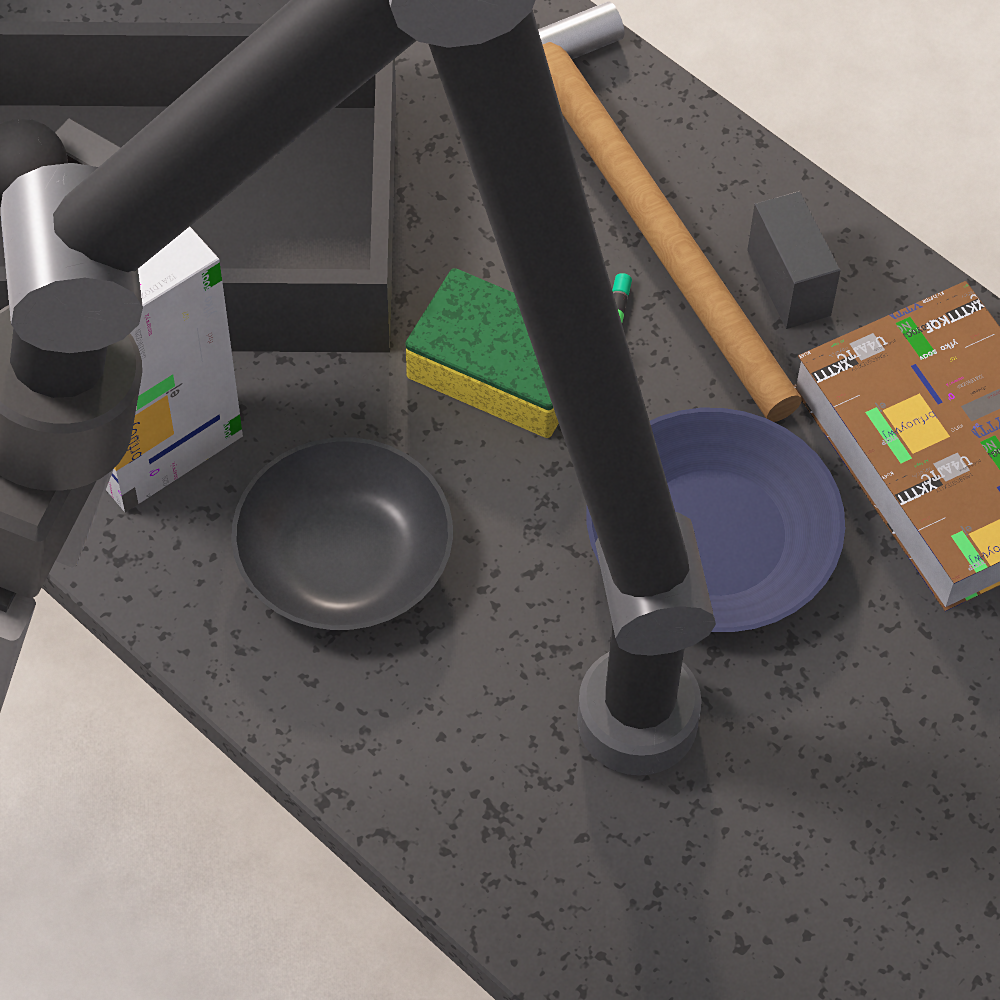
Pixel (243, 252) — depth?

1.74 metres

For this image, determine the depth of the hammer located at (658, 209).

1.73 metres

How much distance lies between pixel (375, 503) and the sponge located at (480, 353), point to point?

0.11 metres

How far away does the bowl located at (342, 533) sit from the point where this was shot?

1.64 metres

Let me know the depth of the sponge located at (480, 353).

1.66 metres

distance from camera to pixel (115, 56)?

1.75 metres

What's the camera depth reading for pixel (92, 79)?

1.77 metres

